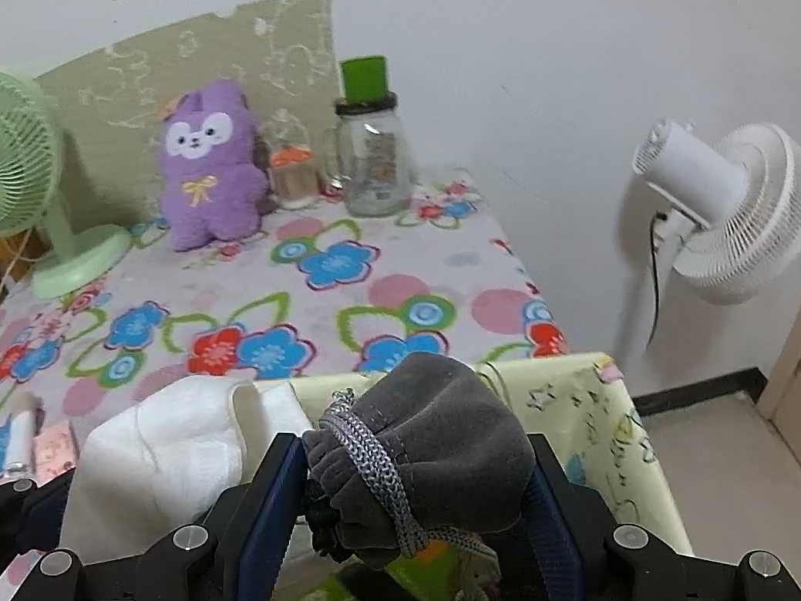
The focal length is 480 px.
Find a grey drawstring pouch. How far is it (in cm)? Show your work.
Location: (458, 448)
Edge pixels: (326, 498), (515, 417)
Apparent size = sqrt((515 - 326)**2 + (498 - 417)**2) = 206 px
Actual size ~ 4.9 cm
Depth = focal length * actual size / apparent size = 480 * 4.9 / 206 = 11.4 cm
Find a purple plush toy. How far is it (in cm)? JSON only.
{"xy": [213, 184], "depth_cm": 51.3}
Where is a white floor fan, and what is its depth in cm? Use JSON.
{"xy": [745, 197], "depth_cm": 51.0}
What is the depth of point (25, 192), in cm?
39.4
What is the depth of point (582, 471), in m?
0.21
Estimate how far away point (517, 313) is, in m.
0.39
